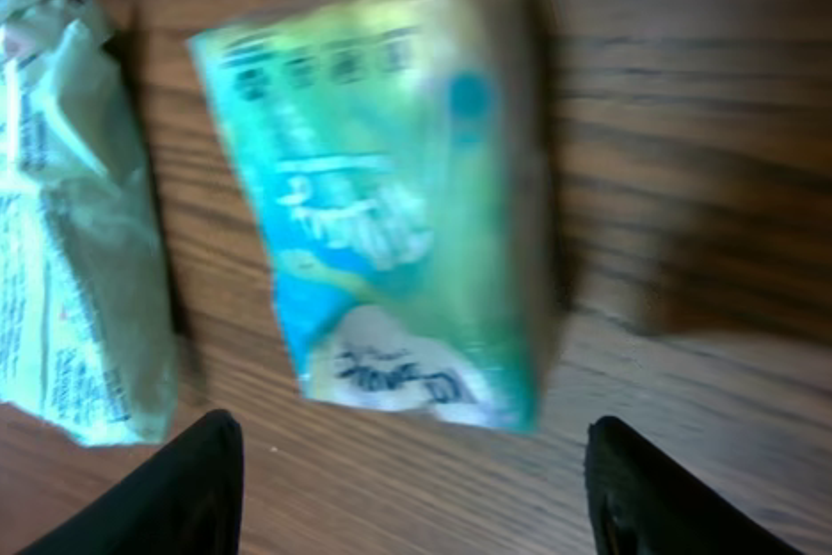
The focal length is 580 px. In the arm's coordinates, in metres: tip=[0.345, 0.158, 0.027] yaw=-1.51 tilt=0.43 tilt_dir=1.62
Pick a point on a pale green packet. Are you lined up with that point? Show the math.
Pale green packet: at (25, 130)
Going straight down, the gripper lands at: (497, 333)
Gap right in the picture ≈ -0.103 m
Gap up in the picture ≈ 0.039 m
Picture right, in the arm's axes = (cos(yaw), sin(yaw)) = (cos(-1.51), sin(-1.51)) = (0.061, -0.998)
Picture up, in the arm's axes = (-sin(yaw), cos(yaw)) = (0.998, 0.061)
Move = gap right × picture right + gap up × picture up = -0.103 × (0.061, -0.998) + 0.039 × (0.998, 0.061) = (0.033, 0.105) m
Target = tip + move = (0.345, 0.158) + (0.033, 0.105) = (0.378, 0.263) m
Length of the move = √(0.033² + 0.105²) = 0.110 m
Lined up (within 0.02 m)? 0.110 ≥ 0.02, so no
